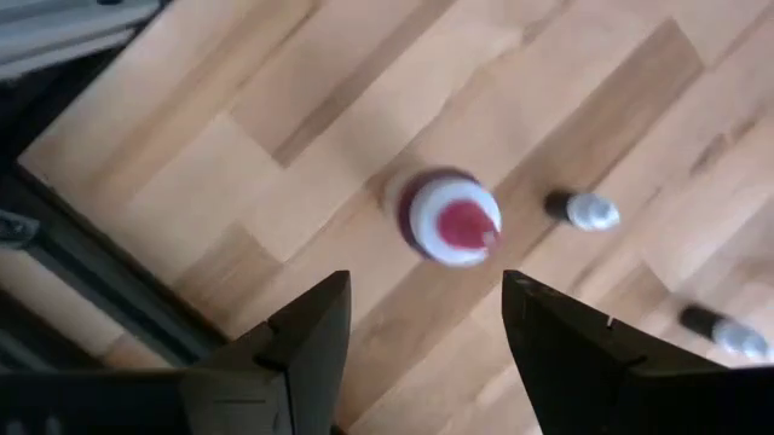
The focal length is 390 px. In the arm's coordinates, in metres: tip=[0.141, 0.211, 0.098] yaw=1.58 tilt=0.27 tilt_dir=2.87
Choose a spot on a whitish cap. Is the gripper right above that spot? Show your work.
Whitish cap: at (450, 218)
Where the gripper would land: (395, 233)
Error right in the image ≈ 0.008 m
Error up in the image ≈ 0.018 m
Image right, in the arm's axes = (cos(yaw), sin(yaw)) = (cos(1.58), sin(1.58)) = (-0.009, 1.000)
Image up, in the arm's axes = (-sin(yaw), cos(yaw)) = (-1.000, -0.009)
Move = error right × image right + error up × image up = 0.008 × (-0.009, 1.000) + 0.018 × (-1.000, -0.009) = (-0.018, 0.008) m
Target = tip + move = (0.141, 0.211) + (-0.018, 0.008) = (0.123, 0.219) m
Length of the move = √((-0.018)² + 0.008²) = 0.01970 m
Lined up (within 0.02 m)? 0.01970 < 0.02, so yes
